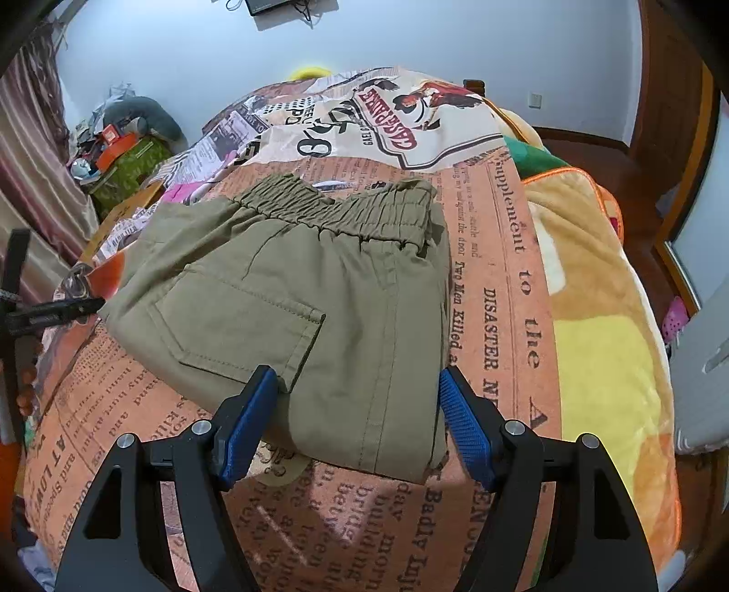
the pants near (292, 292) depth: 14.7 centimeters
the spot at (380, 368) camera depth: 12.4 centimeters
the spot at (430, 413) vs the spot at (451, 217) farther: the spot at (451, 217)
the spot at (279, 68) ↔ the spot at (459, 283) distance: 155.5 centimeters
the spot at (459, 283) depth estimate: 19.0 centimeters
the spot at (391, 505) z-depth: 9.9 centimeters
